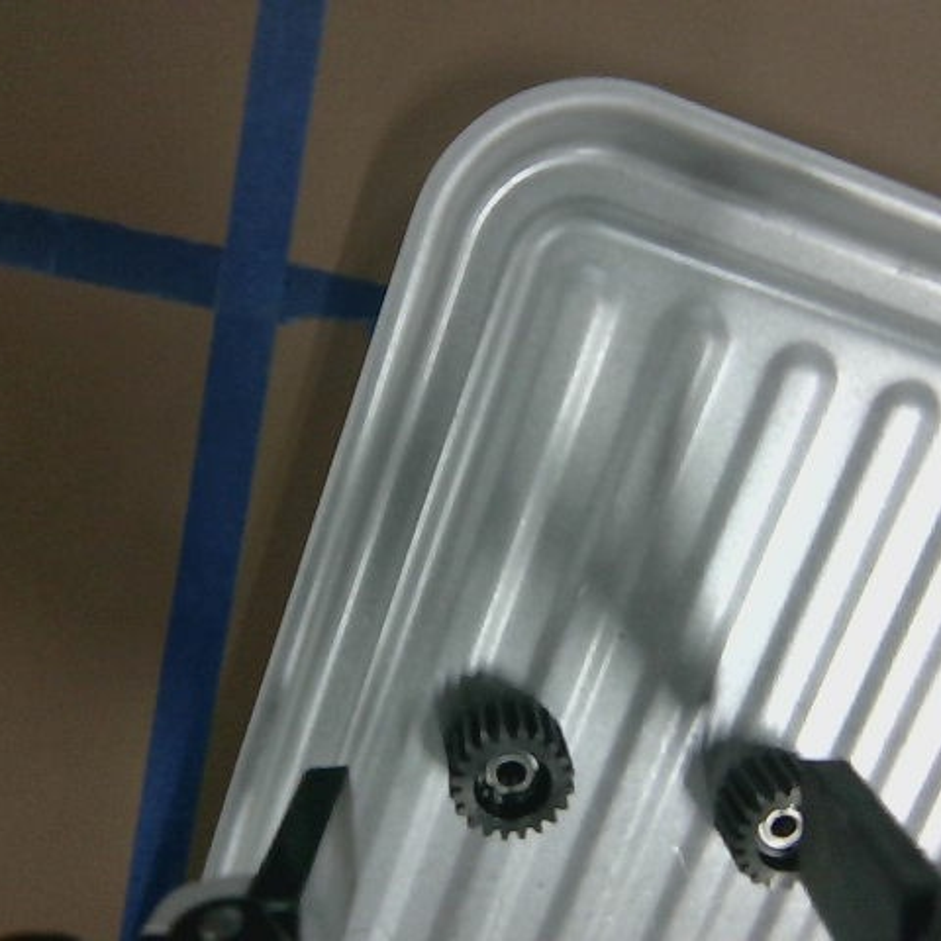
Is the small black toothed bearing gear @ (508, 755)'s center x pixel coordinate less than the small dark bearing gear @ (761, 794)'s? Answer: yes
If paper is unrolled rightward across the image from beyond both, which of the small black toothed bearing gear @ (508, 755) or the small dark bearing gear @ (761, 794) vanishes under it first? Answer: the small black toothed bearing gear
